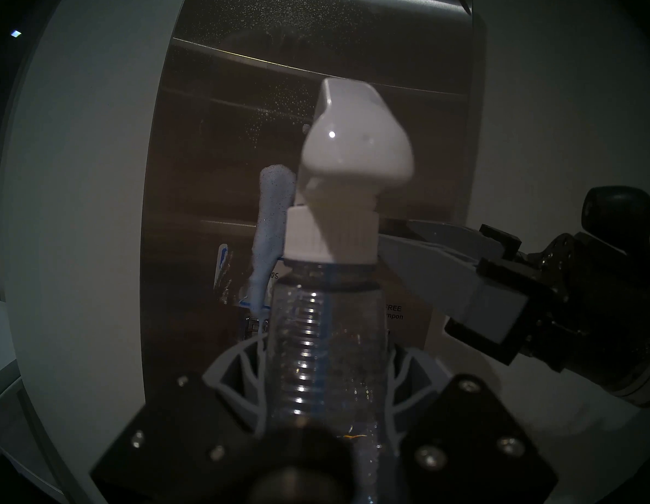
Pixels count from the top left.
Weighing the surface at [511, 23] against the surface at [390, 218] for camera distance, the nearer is the surface at [390, 218].
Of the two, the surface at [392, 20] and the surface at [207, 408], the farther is the surface at [392, 20].
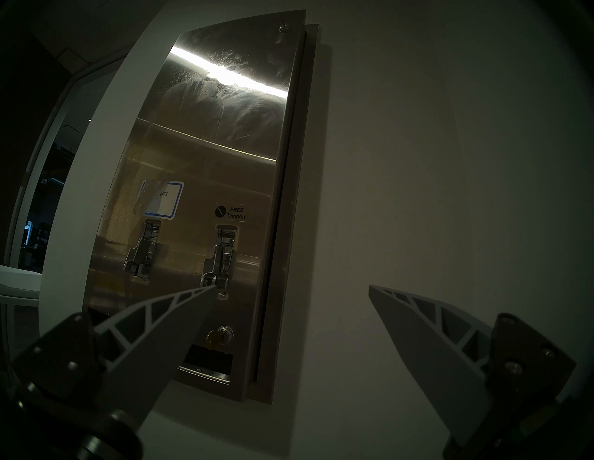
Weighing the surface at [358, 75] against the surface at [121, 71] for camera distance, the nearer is the surface at [358, 75].
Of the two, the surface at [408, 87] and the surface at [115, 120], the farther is the surface at [115, 120].
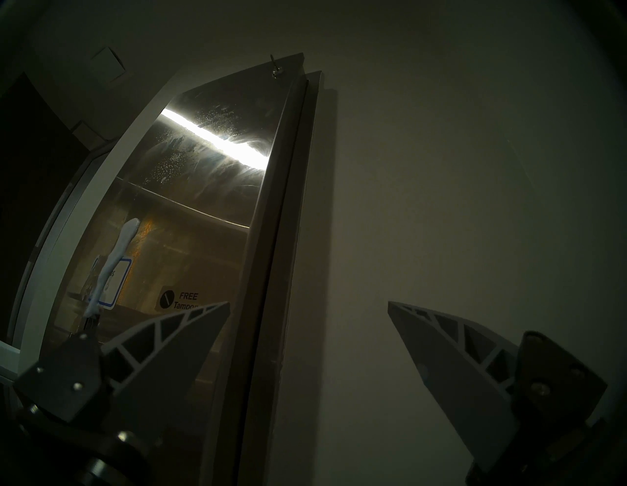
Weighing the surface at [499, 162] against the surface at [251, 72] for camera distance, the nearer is the surface at [499, 162].
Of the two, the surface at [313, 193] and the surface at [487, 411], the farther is the surface at [313, 193].
